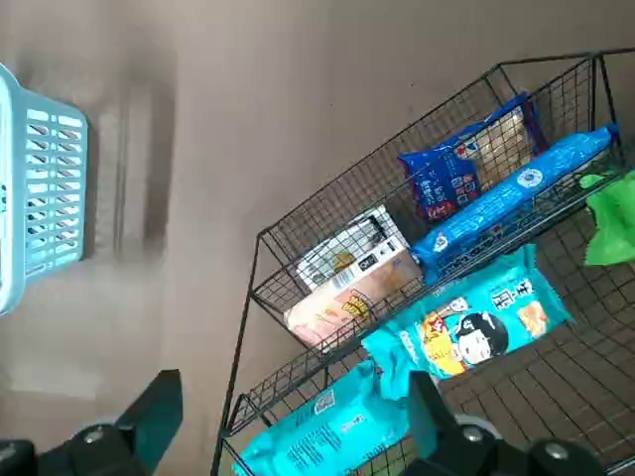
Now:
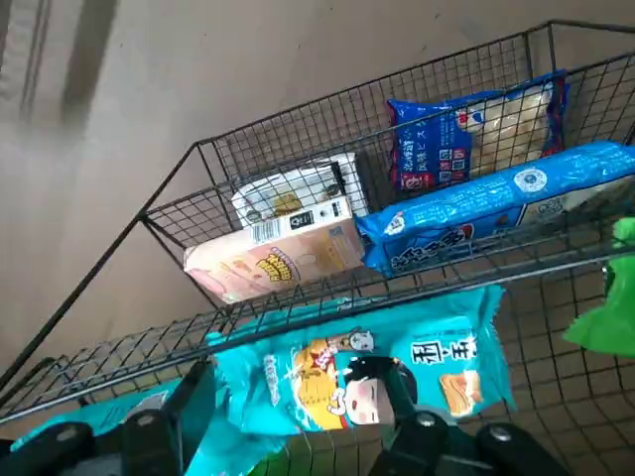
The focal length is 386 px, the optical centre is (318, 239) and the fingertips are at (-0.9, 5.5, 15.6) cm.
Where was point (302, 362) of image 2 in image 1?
[424, 331]
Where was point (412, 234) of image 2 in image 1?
[455, 246]
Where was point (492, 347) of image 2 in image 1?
[542, 283]
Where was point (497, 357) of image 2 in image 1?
[549, 290]
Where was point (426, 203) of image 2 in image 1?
[457, 220]
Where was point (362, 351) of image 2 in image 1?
[461, 311]
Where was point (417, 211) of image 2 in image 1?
[453, 228]
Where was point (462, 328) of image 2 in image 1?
[518, 275]
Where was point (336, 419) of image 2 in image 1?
[459, 365]
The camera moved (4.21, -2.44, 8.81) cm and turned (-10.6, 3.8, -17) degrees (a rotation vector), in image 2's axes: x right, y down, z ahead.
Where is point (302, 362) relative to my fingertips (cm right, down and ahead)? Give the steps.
Same point in image 1: (424, 331)
Lens distortion: small
With the camera's turn undone = (424, 331) rotated by (10.6, -3.8, 17) degrees = (375, 280)
Parallax in y = 280 − 362 = -82 px
Pixels from centre = 280 − 239 = 41 px
Depth = (focal length × move down − pixels from centre × move ahead) ÷ parallax = (386 × (-2.44) − 41 × 8.81) ÷ (-82) = (-941.84 − 361.21) ÷ (-82) = -1303.05 ÷ (-82) = 15.9 cm
Right of the camera = (x − centre x) × depth ÷ focal length = (302 − 318) × 15.9 ÷ 386 = -0.7 cm
Down from the camera = (y − centre y) × depth ÷ focal length = (362 − 239) × 15.9 ÷ 386 = 5.1 cm
From the fingertips = (right, down, depth) − fingertips = (-0.7, 5.1, 15.9) − (-0.9, 5.5, 15.6) = (0.2, -0.4, 0.3) cm
Between the fingers? yes
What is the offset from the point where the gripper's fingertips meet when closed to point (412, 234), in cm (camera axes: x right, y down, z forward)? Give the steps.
Same point in image 1: (455, 246)
Lens distortion: small
With the camera's turn undone = (455, 246) rotated by (10.6, -3.8, 17) degrees = (430, 211)
Parallax in y = 211 − 234 = -23 px
Pixels from centre = 211 − 239 = -28 px
Depth = (focal length × move down − pixels from centre × move ahead) ÷ parallax = (386 × (-2.44) − (-28) × 8.81) ÷ (-23) = (-941.84 − (-246.68)) ÷ (-23) = -695.16 ÷ (-23) = 30.2 cm
Right of the camera = (x − centre x) × depth ÷ focal length = (412 − 318) × 30.2 ÷ 386 = 7.4 cm
Down from the camera = (y − centre y) × depth ÷ focal length = (234 − 239) × 30.2 ÷ 386 = -0.4 cm
From the fingertips = (right, down, depth) − fingertips = (7.4, -0.4, 30.2) − (-0.9, 5.5, 15.6) = (8.3, -5.9, 14.6) cm
Between the fingers? no
